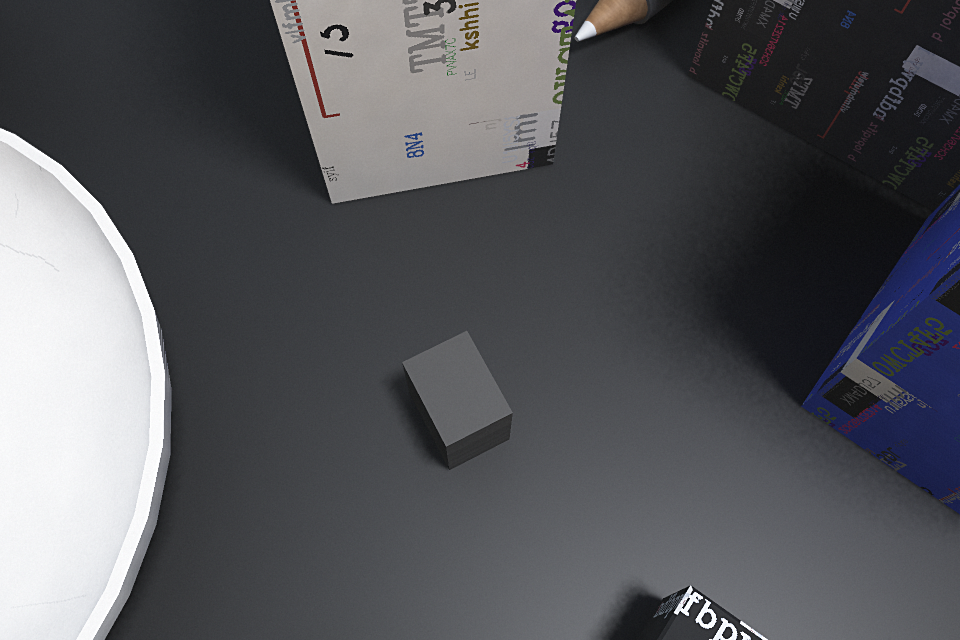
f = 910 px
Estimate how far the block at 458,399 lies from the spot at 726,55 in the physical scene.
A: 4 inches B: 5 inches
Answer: B: 5 inches
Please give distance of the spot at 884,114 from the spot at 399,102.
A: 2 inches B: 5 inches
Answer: B: 5 inches
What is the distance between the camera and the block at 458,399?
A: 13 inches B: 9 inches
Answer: B: 9 inches
